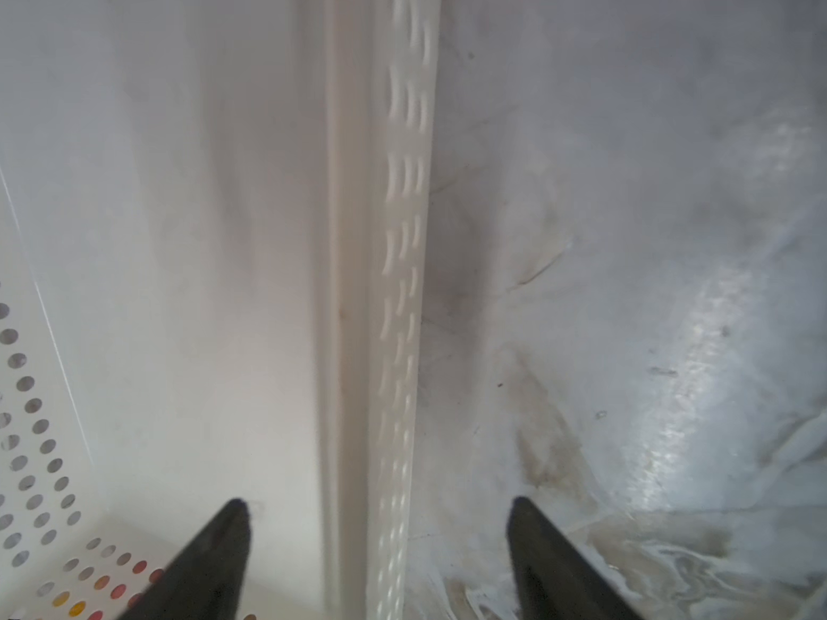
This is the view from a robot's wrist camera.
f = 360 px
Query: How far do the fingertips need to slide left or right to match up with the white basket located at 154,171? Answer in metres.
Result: 0.104 metres to the left
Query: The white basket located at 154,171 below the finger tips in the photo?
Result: no
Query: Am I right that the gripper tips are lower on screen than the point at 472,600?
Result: no
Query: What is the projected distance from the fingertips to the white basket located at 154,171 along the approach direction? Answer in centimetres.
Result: 11.1 centimetres
